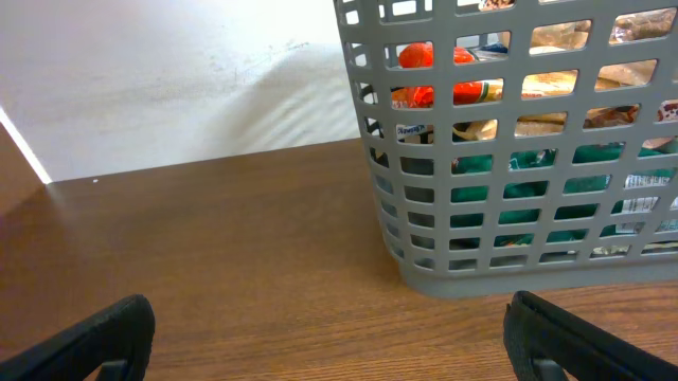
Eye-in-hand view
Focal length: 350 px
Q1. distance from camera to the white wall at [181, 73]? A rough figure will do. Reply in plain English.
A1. Along the camera's viewing axis, the white wall at [181, 73] is 56 cm out.

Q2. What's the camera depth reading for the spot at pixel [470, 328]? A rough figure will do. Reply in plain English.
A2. Seen from the camera, the spot at pixel [470, 328] lies at a depth of 27 cm.

